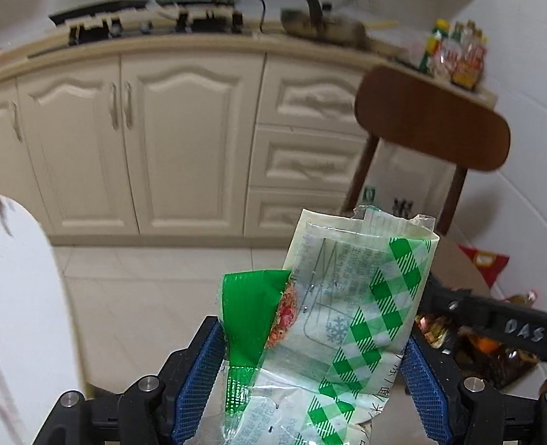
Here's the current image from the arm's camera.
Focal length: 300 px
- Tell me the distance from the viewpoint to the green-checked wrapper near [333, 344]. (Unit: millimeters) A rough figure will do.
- It's roughly 102mm from the lens.
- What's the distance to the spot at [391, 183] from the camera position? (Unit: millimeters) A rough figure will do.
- The spot at [391, 183] sits about 1162mm away.
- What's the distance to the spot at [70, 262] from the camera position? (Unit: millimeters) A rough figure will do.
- 1076mm from the camera.
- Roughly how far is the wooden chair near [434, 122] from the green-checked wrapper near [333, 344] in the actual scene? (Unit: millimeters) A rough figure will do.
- Just about 835mm.
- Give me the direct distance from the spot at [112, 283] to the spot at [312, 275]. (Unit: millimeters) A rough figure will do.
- Approximately 1135mm.
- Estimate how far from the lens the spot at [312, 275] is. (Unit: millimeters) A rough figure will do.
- Roughly 107mm from the viewpoint.
